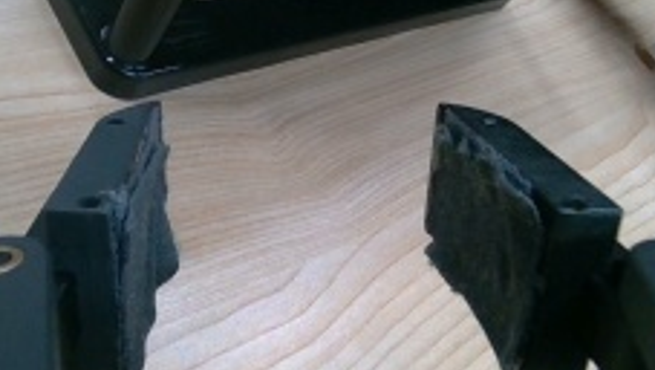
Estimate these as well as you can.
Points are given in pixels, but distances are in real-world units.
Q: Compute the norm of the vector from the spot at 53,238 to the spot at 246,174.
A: 0.144 m.
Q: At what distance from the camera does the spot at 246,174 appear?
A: 0.215 m.
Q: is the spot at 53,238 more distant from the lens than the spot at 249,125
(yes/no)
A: No.
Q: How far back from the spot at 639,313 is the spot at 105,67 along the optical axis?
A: 0.119 m.
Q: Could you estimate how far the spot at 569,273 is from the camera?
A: 0.081 m.
